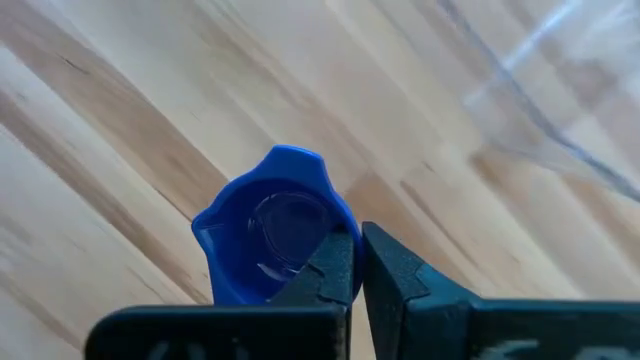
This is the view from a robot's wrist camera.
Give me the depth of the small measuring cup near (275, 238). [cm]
Around 12.8 cm

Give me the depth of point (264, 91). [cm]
Around 22.8 cm

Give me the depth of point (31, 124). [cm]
Around 23.0 cm

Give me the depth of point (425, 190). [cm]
Around 24.0 cm

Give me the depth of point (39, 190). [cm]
Around 23.7 cm

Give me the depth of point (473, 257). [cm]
Around 24.9 cm

